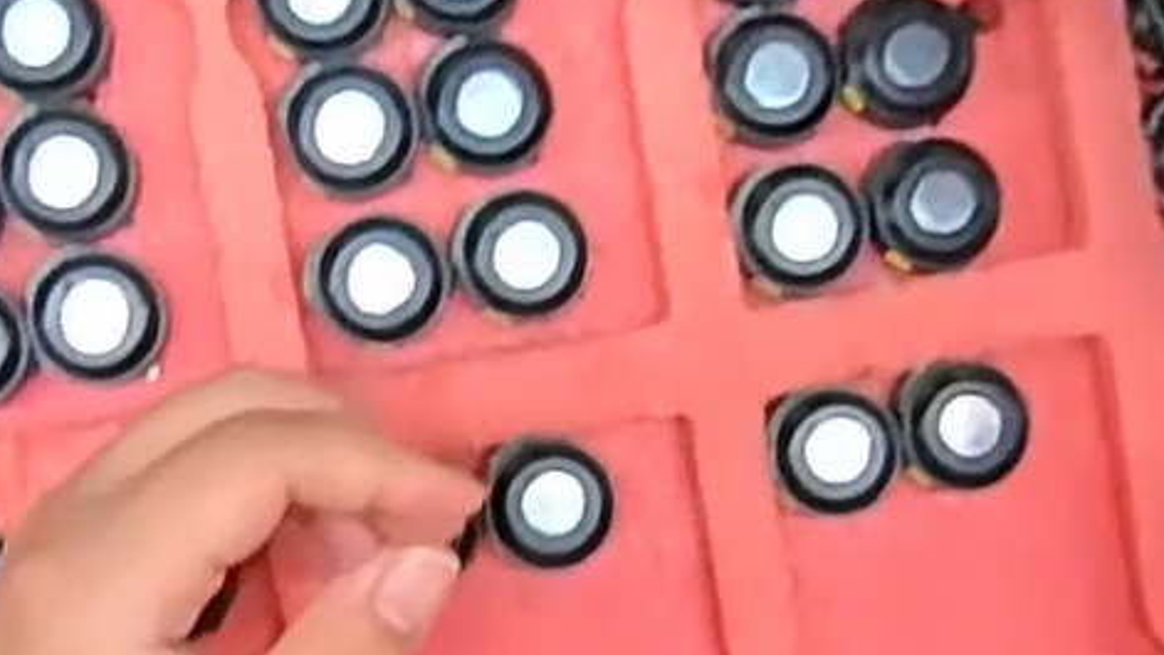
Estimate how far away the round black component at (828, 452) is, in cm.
38.3
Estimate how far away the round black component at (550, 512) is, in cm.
37.6
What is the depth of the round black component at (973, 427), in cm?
38.2
